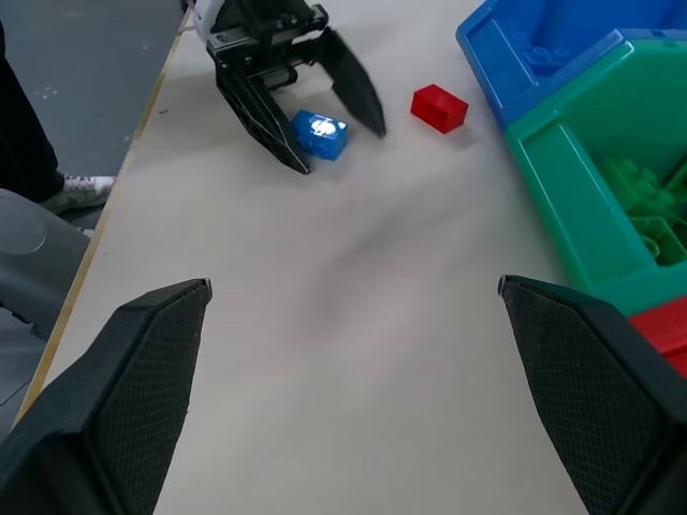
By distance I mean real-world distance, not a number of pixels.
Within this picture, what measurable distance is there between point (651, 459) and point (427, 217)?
0.186 m

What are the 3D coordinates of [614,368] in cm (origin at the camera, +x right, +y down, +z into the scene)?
(4.3, 1.7, 6.4)

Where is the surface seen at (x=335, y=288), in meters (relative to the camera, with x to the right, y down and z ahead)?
(0.000, 0.016, 0.207)

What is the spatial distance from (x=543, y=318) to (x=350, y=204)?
6.59 inches

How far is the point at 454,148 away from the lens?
27.6cm

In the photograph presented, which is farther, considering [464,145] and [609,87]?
[464,145]

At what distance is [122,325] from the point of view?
6.9 cm

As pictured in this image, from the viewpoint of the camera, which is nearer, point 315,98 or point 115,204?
point 115,204

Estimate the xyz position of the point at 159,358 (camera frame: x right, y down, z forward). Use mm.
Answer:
(-30, 18, 71)

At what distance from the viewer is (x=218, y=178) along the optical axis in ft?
0.822

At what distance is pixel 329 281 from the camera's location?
0.685 ft

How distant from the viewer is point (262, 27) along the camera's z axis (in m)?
0.235

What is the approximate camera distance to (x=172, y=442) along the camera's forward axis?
76 millimetres

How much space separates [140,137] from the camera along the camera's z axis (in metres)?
0.267

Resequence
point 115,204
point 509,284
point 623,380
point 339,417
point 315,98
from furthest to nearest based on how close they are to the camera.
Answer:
point 315,98, point 115,204, point 339,417, point 509,284, point 623,380

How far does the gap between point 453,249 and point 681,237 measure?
11.3 cm

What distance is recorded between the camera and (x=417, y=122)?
29.2cm

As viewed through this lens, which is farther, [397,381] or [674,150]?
[674,150]

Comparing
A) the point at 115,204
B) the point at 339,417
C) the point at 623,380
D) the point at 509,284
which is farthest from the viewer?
the point at 115,204

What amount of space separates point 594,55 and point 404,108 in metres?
0.125

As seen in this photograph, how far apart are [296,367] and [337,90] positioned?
188 millimetres

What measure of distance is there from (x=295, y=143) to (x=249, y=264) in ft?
0.245

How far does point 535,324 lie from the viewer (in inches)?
3.43
